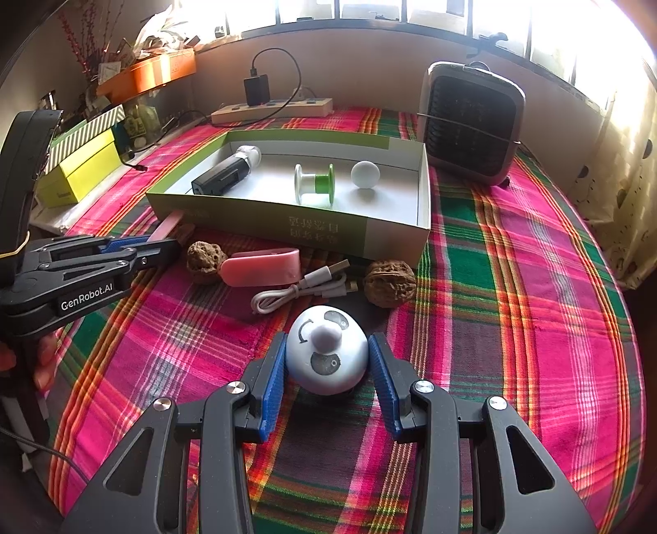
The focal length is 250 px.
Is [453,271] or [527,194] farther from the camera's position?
[527,194]

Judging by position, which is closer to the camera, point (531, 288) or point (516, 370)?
point (516, 370)

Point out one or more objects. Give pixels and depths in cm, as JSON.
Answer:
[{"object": "white dome", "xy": [326, 353], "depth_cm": 10.2}, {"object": "walnut", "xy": [389, 287], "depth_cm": 13.0}]

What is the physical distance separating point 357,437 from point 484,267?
145mm

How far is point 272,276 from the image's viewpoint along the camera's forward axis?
14.0 centimetres

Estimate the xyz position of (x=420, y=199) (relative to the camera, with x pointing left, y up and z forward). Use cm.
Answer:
(-8.0, 6.5, 19.9)

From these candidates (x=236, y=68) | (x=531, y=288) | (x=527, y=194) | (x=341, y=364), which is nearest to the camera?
(x=341, y=364)

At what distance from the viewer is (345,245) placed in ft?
0.539

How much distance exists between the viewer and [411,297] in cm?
13.6

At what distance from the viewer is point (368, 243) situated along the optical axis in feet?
0.515

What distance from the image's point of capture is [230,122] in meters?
0.429

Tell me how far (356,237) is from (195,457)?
15.6 cm

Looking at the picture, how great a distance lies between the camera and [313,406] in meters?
0.110

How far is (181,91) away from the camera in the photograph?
435mm

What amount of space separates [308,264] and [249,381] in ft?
0.320

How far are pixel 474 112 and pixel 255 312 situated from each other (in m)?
0.269

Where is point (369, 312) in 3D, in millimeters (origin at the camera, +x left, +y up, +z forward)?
(-25, -21, 143)

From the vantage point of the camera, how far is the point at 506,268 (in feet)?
0.528
